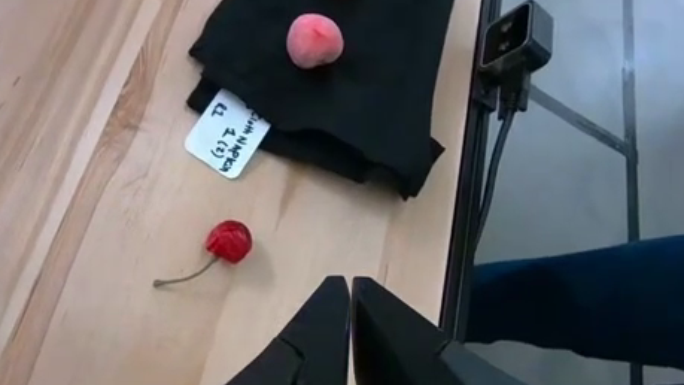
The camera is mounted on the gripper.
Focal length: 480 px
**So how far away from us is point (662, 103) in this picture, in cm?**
236.5 cm.

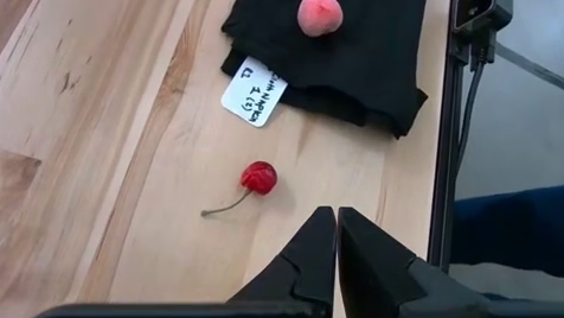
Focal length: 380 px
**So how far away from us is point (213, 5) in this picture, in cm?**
29.3 cm.

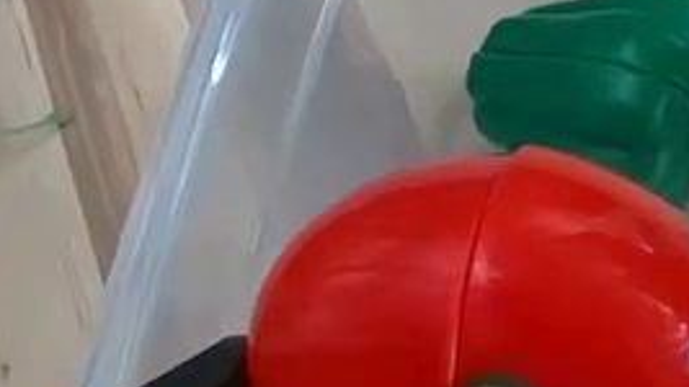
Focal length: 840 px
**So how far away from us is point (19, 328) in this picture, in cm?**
21.7 cm.

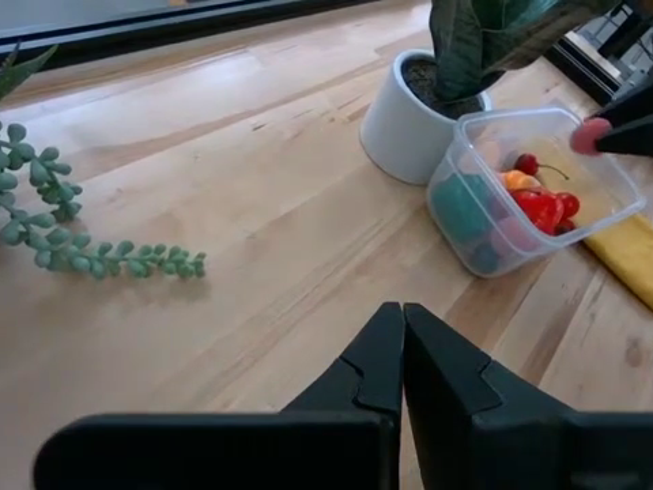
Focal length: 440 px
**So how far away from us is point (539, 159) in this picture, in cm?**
42.6 cm.

